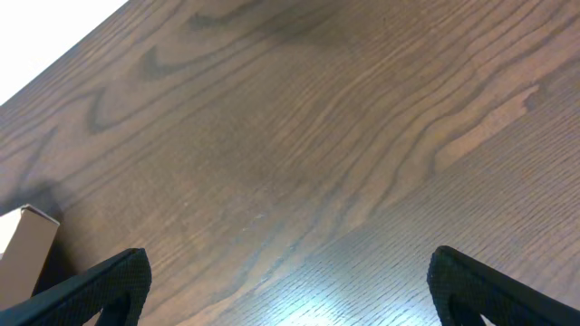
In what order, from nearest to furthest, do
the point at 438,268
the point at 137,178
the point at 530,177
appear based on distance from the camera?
the point at 438,268
the point at 530,177
the point at 137,178

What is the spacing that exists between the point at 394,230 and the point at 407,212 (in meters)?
0.022

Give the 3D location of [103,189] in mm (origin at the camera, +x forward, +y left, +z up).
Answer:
(333, 210, -32)

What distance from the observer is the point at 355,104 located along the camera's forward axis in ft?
0.979

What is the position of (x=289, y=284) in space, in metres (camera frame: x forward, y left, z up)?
(0.305, -0.002, -0.128)

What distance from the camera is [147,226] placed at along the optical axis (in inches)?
12.83

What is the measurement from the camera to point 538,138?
27.6 centimetres

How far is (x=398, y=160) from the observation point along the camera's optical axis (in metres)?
0.292

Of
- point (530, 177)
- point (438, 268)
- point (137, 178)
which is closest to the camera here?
point (438, 268)

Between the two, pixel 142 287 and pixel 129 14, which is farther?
pixel 129 14

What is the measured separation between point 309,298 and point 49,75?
15.39 inches

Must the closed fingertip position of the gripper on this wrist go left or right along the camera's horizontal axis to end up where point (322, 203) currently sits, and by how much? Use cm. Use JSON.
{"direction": "right", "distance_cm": 3.6}

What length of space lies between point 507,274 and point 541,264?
0.031m

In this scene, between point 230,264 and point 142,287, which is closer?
point 142,287

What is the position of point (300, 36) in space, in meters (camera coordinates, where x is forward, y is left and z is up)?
(0.306, -0.014, 0.131)

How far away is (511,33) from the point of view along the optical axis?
11.03 inches

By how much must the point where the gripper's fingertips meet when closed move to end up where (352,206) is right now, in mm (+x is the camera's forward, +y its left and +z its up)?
(203, -66, -11)

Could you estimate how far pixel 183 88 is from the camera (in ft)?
1.057

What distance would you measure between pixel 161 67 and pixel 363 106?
0.736 ft

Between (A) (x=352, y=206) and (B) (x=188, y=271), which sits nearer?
(A) (x=352, y=206)

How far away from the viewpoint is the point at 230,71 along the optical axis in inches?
12.43

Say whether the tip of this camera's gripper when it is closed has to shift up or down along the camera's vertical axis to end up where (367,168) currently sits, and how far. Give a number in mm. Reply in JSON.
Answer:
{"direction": "up", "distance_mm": 28}

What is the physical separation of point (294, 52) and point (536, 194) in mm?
272

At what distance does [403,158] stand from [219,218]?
0.200m

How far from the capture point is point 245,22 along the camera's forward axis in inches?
12.37

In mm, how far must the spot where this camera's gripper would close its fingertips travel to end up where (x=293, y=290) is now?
231

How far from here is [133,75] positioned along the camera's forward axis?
330 mm
